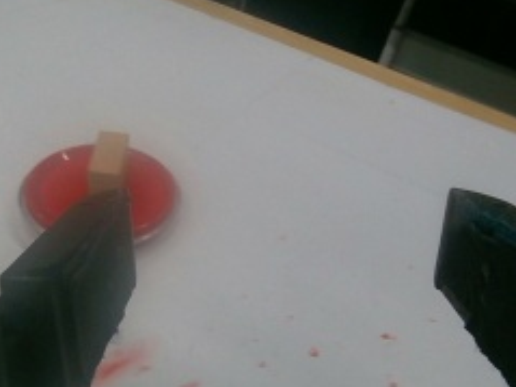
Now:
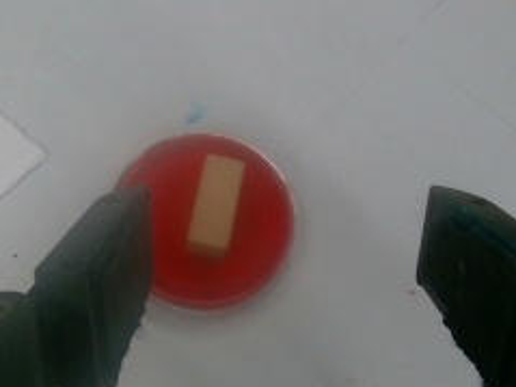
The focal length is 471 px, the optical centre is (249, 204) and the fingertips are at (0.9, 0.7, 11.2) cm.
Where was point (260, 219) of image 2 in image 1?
[147, 180]
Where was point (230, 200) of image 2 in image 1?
[118, 153]
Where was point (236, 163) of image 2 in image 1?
[122, 130]
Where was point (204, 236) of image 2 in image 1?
[97, 167]
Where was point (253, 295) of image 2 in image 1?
[150, 233]
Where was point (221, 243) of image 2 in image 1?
[113, 171]
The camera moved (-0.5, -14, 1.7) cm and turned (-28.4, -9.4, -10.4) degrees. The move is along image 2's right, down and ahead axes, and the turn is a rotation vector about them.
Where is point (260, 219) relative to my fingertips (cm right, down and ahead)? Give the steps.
Same point in image 1: (147, 180)
Lens distortion: small
With the camera's turn undone = (147, 180) rotated by (28.4, 9.4, 10.4) degrees = (247, -93)
Parallax in y = -93 - 219 = -312 px
Pixels from centre = -93 - 204 = -297 px
Depth = (focal length × move down - pixels from centre × move ahead) / parallax = (471 × (-14) - (-297) × 1.7) / (-312) = (-6594 - (-504.9)) / (-312) = -6089.1 / (-312) = 19.5 cm
Right of the camera = (x - centre x) × depth / focal length = (260 - 249) × 19.5 / 471 = 0.5 cm
Down from the camera = (y - centre y) × depth / focal length = (219 - 204) × 19.5 / 471 = 0.6 cm
Offset = (right, down, depth) - fingertips = (0.5, 0.6, 19.5) - (0.9, 0.7, 11.2) = (-0.4, -0.1, 8.3) cm
Would the fingertips close on that exact spot? no
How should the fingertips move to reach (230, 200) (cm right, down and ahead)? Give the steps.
Same point in image 1: (118, 153)
Lens distortion: small
With the camera's turn undone = (118, 153) rotated by (28.4, 9.4, 10.4) degrees = (218, -135)
Parallax in y = -135 - 200 = -335 px
Pixels from centre = -135 - 204 = -339 px
Depth = (focal length × move down - pixels from centre × move ahead) / parallax = (471 × (-14) - (-339) × 1.7) / (-335) = (-6594 - (-576.3)) / (-335) = -6017.7 / (-335) = 18.0 cm
Right of the camera = (x - centre x) × depth / focal length = (230 - 249) × 18.0 / 471 = -0.7 cm
Down from the camera = (y - centre y) × depth / focal length = (200 - 204) × 18.0 / 471 = -0.2 cm
Offset = (right, down, depth) - fingertips = (-0.7, -0.2, 18.0) - (0.9, 0.7, 11.2) = (-1.6, -0.9, 6.8) cm
Would the fingertips close on that exact spot? no
